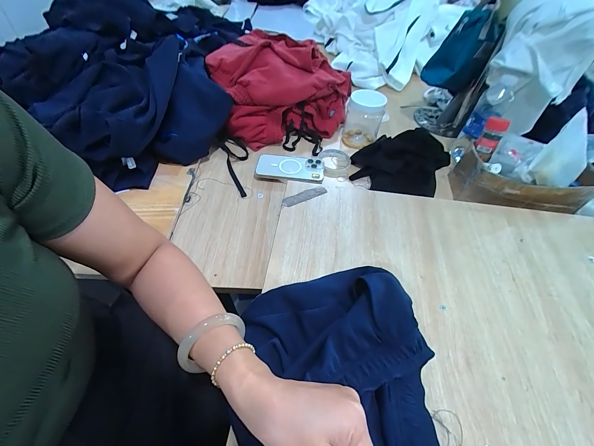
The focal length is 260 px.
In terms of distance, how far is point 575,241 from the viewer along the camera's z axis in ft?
1.61

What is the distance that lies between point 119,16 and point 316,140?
0.58 metres

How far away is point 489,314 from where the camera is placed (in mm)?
399

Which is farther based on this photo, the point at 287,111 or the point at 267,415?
the point at 287,111

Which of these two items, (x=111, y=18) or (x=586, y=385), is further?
(x=111, y=18)

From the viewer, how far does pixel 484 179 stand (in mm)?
548

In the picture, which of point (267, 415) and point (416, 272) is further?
point (416, 272)

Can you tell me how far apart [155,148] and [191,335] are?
479 millimetres

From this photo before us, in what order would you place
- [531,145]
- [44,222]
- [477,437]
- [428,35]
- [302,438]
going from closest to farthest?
[302,438], [44,222], [477,437], [531,145], [428,35]

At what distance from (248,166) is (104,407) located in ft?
1.68

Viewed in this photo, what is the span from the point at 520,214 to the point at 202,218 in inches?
25.39

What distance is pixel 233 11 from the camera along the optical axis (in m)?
1.56

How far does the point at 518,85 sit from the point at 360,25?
2.176 feet

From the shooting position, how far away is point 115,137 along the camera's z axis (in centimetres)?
51.7

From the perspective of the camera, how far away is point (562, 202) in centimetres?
53.7

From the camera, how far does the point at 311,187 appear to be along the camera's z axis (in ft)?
1.84

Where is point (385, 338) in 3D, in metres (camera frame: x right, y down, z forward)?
(0.113, 0.148, 0.335)

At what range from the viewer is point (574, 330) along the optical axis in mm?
388

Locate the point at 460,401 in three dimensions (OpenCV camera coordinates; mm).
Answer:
(208, 226, 333)

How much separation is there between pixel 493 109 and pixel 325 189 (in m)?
0.46

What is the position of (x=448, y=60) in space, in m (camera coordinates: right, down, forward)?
(0.394, -0.420, 0.680)

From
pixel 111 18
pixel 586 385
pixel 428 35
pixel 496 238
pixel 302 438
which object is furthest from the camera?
pixel 428 35

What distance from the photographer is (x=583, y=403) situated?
1.089 feet
